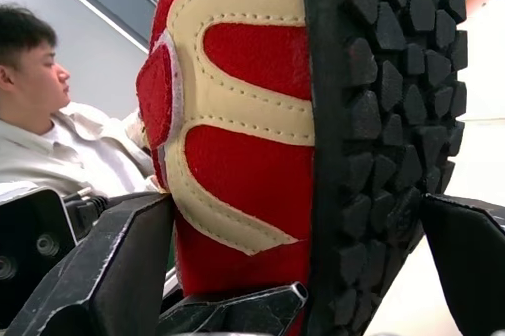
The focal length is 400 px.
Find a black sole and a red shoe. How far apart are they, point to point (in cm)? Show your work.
Black sole: at (385, 13), depth ≈ 8.1 cm
Red shoe: at (302, 97), depth ≈ 8.1 cm
Difference across the image ≈ 2.4 cm
Depth difference = 8.1 - 8.1 = 0.0 cm
Distance = √(difference across the image² + depth difference²) = √(2.4² + 0.0²) = 2.4 cm
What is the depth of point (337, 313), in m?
0.09
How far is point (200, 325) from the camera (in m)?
0.09
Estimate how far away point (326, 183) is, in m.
0.08
